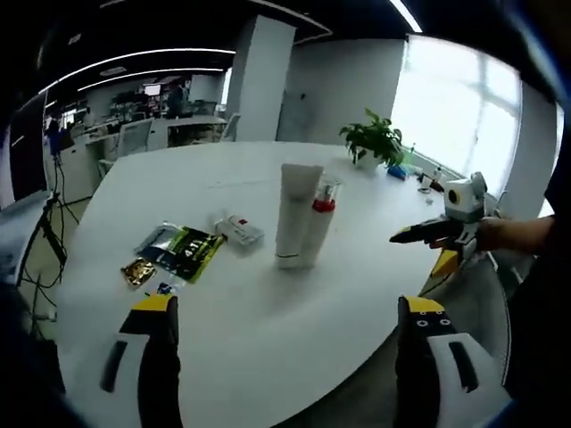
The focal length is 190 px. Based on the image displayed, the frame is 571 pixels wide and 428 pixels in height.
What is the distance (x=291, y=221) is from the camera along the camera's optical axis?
277 millimetres

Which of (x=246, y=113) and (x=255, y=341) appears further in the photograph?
(x=246, y=113)

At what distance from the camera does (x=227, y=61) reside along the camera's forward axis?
3.905 m

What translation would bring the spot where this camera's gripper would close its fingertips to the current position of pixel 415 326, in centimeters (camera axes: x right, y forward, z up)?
(6.3, -6.2, -0.3)

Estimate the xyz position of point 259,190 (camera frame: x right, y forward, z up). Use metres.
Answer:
(-0.092, 0.575, 0.071)

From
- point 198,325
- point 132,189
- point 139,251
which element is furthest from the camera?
point 132,189

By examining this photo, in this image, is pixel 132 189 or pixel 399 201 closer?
pixel 132 189

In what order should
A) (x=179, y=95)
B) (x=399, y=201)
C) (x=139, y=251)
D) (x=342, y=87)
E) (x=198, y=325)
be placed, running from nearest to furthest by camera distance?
1. (x=198, y=325)
2. (x=139, y=251)
3. (x=399, y=201)
4. (x=342, y=87)
5. (x=179, y=95)

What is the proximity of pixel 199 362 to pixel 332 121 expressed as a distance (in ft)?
10.455

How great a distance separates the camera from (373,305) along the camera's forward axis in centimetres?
28.0

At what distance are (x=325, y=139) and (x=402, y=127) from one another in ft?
4.382

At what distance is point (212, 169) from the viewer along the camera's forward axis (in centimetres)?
66.1

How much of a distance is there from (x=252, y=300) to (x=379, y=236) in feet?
1.208

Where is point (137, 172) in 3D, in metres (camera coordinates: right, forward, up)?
(-0.608, 0.565, 0.165)

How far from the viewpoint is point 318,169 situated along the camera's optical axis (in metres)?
0.251

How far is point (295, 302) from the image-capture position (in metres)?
0.273

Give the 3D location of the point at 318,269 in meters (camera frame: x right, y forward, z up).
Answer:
(0.054, 0.341, -0.106)

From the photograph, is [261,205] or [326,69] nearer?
[261,205]

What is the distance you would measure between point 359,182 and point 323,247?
53.9 centimetres

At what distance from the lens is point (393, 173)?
42.58 inches

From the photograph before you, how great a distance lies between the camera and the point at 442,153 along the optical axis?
1618 mm

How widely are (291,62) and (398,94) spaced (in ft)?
7.935

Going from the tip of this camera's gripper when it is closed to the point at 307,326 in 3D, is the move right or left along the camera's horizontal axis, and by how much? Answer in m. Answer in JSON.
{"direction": "right", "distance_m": 0.029}

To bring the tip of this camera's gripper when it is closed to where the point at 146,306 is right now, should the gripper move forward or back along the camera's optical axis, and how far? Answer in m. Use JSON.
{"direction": "back", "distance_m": 0.048}

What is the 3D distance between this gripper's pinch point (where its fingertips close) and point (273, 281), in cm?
19.1

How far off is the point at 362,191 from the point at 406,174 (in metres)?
0.580

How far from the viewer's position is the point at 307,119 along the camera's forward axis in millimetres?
3130
